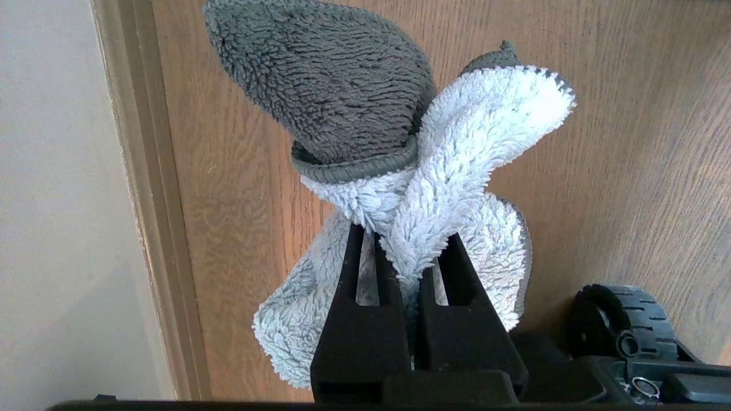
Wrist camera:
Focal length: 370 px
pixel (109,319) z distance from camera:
396 mm.
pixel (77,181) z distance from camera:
333 mm.
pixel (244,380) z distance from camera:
632 mm.
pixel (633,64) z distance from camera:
418 mm.
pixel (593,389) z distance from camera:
339 mm.
